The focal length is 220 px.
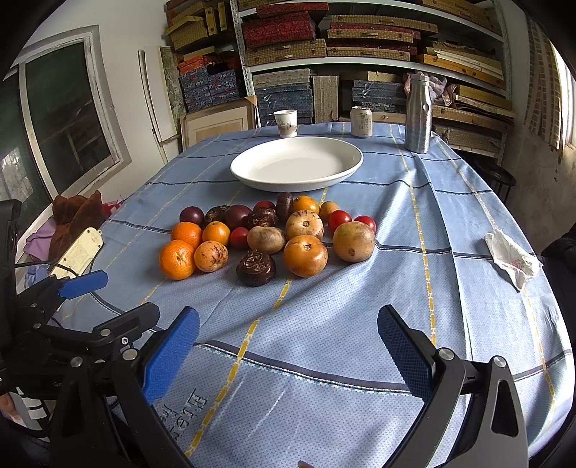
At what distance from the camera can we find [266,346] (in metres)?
0.160

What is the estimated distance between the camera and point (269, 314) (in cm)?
18.2

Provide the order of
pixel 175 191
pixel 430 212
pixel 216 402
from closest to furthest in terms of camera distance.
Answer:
pixel 216 402, pixel 430 212, pixel 175 191

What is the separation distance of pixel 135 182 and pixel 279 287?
1515 millimetres

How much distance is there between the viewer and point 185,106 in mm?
1437

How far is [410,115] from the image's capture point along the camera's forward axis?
0.422 meters

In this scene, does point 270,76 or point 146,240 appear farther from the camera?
point 270,76

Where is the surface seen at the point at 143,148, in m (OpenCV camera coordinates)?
(-1.033, -0.688, 1.211)

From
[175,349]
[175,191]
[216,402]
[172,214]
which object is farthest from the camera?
[175,191]

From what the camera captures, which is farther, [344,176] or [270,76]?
[270,76]

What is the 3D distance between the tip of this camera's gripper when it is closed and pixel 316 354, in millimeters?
59

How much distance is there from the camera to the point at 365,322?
7.10 inches

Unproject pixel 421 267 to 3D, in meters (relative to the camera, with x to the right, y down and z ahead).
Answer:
(0.147, 0.025, 0.216)

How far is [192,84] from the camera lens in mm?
1298

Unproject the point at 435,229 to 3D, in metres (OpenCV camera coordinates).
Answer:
(0.198, -0.021, 0.253)

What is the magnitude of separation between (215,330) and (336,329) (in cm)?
10.6

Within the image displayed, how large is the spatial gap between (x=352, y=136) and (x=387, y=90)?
931mm

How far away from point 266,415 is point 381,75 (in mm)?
1657

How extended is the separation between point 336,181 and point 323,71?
137.6 cm

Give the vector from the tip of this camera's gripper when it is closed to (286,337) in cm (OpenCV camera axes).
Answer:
(-0.4, 3.7, 3.8)

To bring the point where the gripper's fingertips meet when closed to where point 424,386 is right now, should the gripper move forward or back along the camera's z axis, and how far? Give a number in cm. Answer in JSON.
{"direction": "back", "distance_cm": 7.2}

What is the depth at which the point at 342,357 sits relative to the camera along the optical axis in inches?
6.06

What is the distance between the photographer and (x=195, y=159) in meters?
0.595

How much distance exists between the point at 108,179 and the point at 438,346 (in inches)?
63.15

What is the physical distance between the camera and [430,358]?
6.2 cm

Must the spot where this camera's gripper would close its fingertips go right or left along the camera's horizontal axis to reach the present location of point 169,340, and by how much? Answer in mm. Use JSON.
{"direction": "left", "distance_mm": 51}

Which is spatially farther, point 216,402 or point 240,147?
point 240,147
